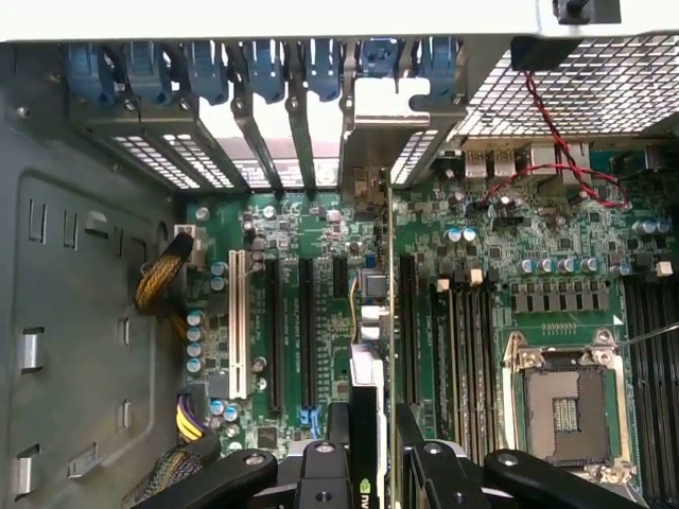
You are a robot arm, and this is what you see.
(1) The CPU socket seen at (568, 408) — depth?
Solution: ~254 millimetres.
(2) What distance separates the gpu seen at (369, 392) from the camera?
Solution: ~129 millimetres.
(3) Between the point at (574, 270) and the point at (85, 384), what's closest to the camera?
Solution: The point at (85, 384).
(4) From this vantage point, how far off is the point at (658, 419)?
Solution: ~251 millimetres.
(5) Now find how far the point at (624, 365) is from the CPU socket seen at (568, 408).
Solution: ~45 millimetres.
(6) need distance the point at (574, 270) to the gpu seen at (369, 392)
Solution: ~196 millimetres.
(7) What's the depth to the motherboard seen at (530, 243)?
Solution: ~264 millimetres.
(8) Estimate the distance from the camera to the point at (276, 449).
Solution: ~249 millimetres.
